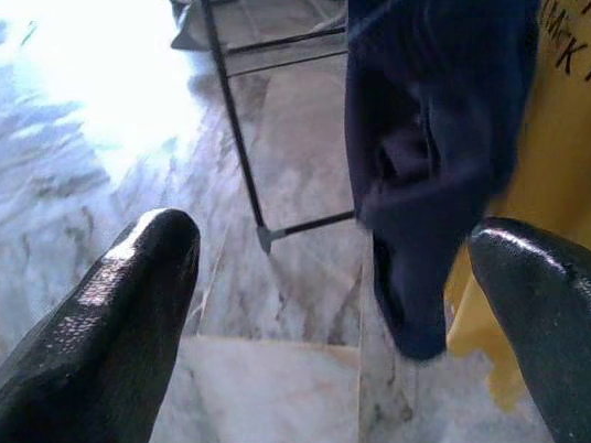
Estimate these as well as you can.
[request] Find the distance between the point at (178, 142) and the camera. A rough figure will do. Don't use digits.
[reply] one thousand one hundred eighty-nine millimetres
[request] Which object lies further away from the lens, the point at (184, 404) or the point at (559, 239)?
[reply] the point at (184, 404)
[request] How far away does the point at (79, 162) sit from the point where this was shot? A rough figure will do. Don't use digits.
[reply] one thousand one hundred seventy-three millimetres
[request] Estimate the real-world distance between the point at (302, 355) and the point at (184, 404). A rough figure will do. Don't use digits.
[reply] two hundred sixteen millimetres
